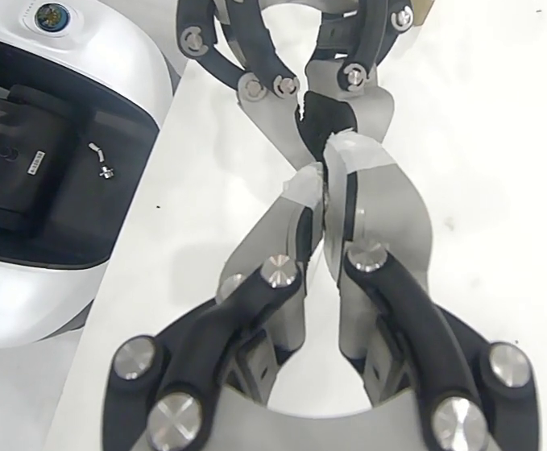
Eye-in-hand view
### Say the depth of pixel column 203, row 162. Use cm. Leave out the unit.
26.8

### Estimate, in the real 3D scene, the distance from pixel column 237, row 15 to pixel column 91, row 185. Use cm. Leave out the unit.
65.5

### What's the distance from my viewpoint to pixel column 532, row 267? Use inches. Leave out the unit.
9.7

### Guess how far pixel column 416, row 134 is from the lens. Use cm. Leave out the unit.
25.8

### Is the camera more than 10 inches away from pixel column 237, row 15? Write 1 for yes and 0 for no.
0

